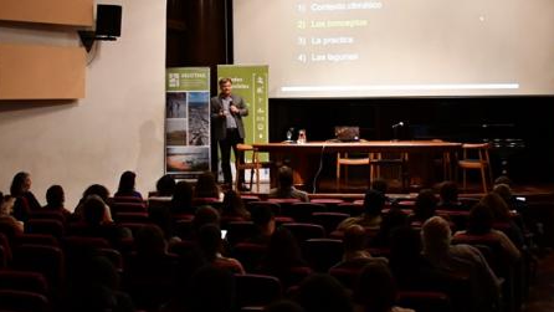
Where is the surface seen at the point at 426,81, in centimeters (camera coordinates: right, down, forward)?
(226, -112, 1281)

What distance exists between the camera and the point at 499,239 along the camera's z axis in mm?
5360

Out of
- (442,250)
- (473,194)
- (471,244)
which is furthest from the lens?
(473,194)

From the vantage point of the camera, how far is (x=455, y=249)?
14.8ft

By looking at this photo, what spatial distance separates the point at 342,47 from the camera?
13118 mm

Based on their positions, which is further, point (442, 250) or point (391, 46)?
point (391, 46)

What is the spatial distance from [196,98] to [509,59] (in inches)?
182

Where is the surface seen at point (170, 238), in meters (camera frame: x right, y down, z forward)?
(-0.64, 0.50, 5.26)

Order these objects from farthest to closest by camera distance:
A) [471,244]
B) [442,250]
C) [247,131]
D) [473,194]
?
[247,131] > [473,194] > [471,244] > [442,250]

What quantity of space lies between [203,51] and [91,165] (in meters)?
3.29

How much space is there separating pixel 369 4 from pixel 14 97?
18.5 ft

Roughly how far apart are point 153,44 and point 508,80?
17.0 feet

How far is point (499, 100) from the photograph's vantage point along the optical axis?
13460 mm

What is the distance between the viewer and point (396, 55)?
12.9m

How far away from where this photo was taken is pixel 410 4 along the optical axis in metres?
12.8

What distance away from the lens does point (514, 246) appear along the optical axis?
5764 mm

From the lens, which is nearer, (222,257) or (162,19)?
(222,257)

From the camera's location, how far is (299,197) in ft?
26.0

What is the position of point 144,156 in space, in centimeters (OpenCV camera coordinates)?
(-178, 0, 1169)

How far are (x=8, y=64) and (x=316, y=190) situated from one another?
170 inches

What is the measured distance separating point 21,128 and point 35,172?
1.77 ft

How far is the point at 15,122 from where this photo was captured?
33.0 feet
